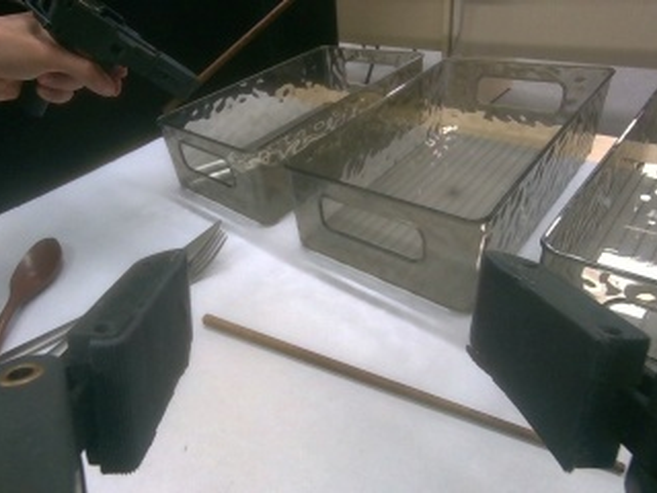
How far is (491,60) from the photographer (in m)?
0.45

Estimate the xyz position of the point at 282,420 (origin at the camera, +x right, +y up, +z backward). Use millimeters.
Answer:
(-27, -99, -252)

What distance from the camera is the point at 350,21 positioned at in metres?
0.86

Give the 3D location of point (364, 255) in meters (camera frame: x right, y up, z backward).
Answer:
(0.025, -0.007, -0.327)

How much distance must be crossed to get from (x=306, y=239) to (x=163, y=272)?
0.937 feet

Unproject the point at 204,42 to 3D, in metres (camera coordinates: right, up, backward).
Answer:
(-0.213, 0.350, -0.747)

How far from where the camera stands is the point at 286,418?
0.25 metres

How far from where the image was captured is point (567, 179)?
392 mm

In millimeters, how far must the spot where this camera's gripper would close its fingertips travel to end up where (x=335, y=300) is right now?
212

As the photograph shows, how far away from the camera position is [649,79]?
540mm

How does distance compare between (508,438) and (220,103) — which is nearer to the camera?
(508,438)

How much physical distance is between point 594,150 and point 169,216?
0.42 metres

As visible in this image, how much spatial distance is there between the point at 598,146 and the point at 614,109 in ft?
0.24

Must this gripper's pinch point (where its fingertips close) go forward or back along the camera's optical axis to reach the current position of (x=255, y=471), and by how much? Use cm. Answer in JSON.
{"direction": "forward", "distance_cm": 11.8}

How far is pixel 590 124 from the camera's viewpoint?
1.287 ft

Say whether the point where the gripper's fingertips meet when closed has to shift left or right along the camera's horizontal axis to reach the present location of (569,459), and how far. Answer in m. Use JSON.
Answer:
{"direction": "right", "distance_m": 0.041}

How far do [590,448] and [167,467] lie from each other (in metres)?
0.23

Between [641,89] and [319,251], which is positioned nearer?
[319,251]

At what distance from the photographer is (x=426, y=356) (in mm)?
277

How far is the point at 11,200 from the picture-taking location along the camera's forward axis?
70.2 centimetres

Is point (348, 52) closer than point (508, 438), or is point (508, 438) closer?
point (508, 438)

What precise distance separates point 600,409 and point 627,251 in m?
0.31

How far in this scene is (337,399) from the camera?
0.853 feet

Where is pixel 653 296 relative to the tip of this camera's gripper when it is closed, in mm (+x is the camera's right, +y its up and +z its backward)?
(141, -15, -92)

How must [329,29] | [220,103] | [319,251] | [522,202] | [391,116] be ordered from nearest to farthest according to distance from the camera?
[522,202]
[319,251]
[391,116]
[220,103]
[329,29]

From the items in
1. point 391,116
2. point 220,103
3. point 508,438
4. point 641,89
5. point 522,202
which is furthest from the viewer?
point 641,89

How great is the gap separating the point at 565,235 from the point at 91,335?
261mm
